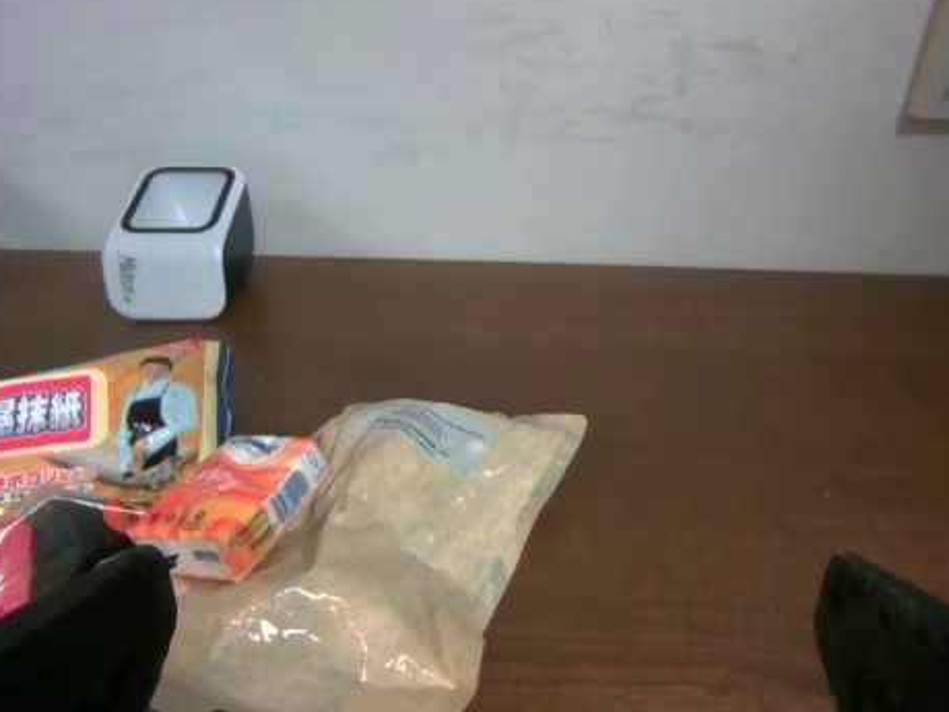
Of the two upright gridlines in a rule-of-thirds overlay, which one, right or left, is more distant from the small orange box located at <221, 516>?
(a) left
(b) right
(b) right
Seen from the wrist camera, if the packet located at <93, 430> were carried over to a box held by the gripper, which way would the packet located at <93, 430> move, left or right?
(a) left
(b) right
(b) right
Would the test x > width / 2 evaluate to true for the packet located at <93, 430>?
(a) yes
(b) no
(b) no
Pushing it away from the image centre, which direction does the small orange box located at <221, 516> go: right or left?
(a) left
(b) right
(a) left
